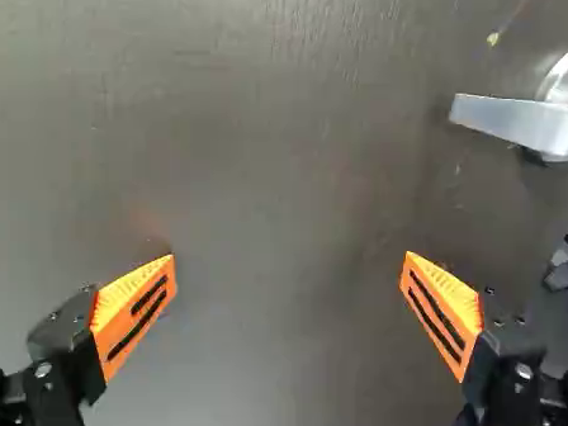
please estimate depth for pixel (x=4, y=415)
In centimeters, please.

The depth is 10.2 centimeters.

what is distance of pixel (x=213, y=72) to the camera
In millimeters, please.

Approximately 166 millimeters.

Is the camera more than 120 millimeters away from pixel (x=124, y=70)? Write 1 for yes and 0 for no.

1

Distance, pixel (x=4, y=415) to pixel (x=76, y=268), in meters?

Somewhere around 0.104 meters.

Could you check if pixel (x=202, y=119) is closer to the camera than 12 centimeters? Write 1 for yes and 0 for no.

0

